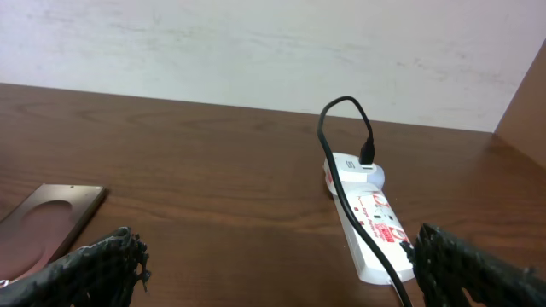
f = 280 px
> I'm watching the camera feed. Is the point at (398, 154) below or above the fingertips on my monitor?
above
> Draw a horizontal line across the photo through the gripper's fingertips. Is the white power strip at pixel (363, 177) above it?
yes
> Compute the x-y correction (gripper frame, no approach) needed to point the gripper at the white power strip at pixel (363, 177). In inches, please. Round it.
4 inches to the right, 4 inches down
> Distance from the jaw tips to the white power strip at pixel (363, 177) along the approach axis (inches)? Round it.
8 inches
